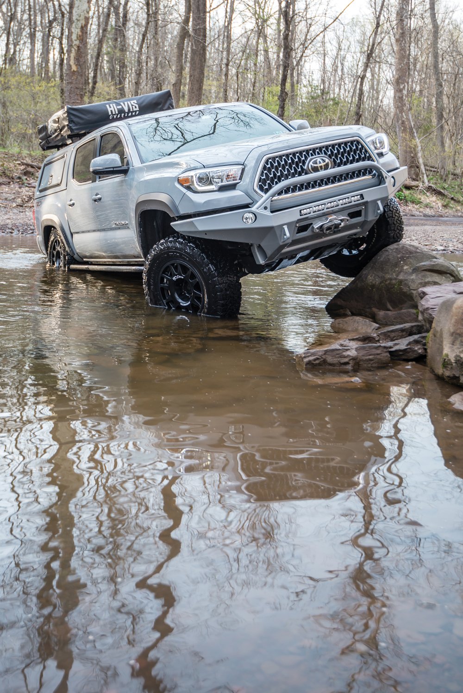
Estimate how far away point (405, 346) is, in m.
4.770
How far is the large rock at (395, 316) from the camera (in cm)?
596.5
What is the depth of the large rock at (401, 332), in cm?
519.5
